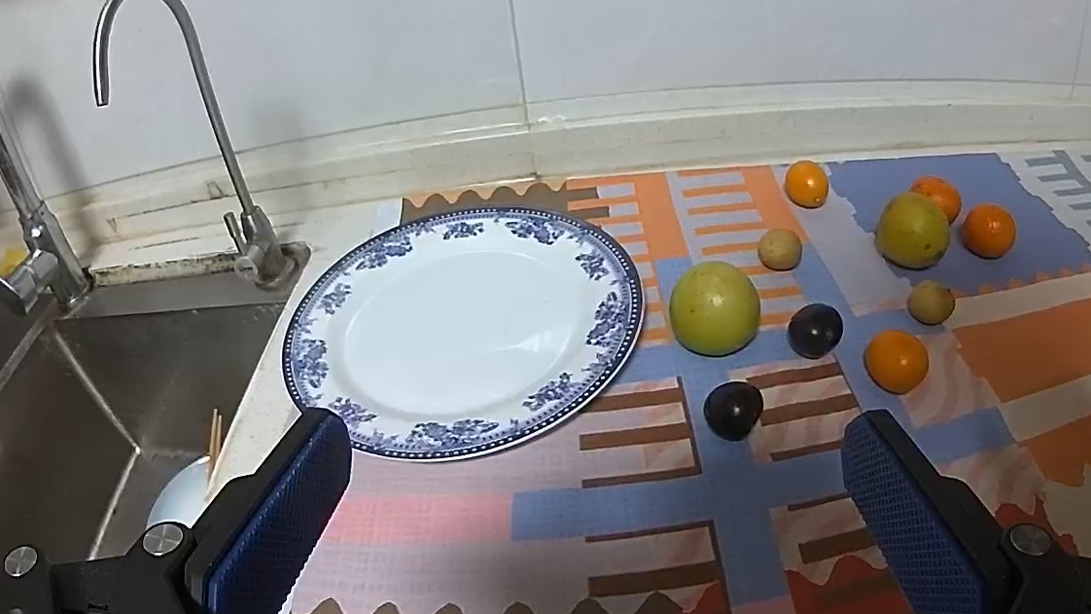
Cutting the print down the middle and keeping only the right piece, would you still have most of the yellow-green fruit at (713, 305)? yes
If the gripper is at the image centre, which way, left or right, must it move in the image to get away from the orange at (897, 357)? left
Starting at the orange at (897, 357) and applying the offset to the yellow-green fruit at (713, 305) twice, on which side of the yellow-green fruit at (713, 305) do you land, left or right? left
